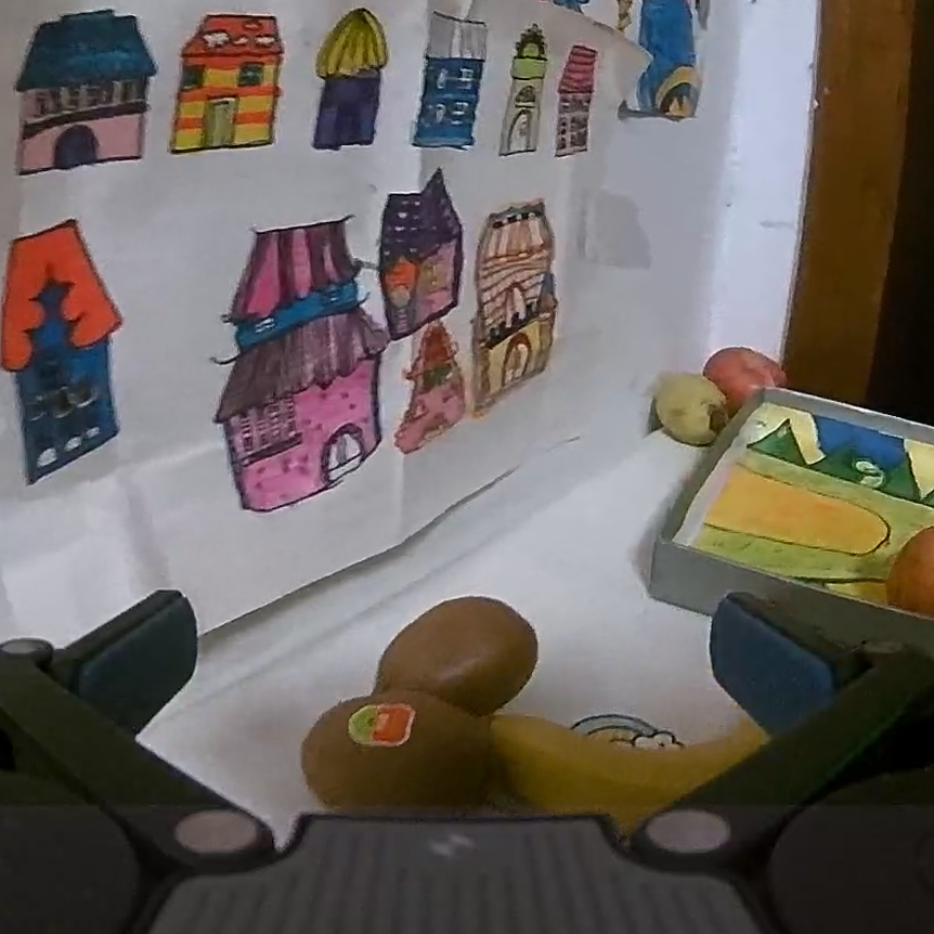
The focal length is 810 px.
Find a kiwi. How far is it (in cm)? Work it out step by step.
Pixel: (466, 652)
Opposite edges: (395, 637), (533, 668)
Span in pixels = sqrt((533 - 395)**2 + (668 - 637)**2) = 141 px
Actual span ~ 5.6 cm
Distance from the camera = focal length * actual span / span in pixels = 810 * 5.6 / 141 = 32.2 cm
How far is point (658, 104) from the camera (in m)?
0.493
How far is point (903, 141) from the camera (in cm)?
53.1
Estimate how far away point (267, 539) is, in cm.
31.2
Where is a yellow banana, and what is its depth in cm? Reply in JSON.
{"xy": [556, 769], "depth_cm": 26.0}
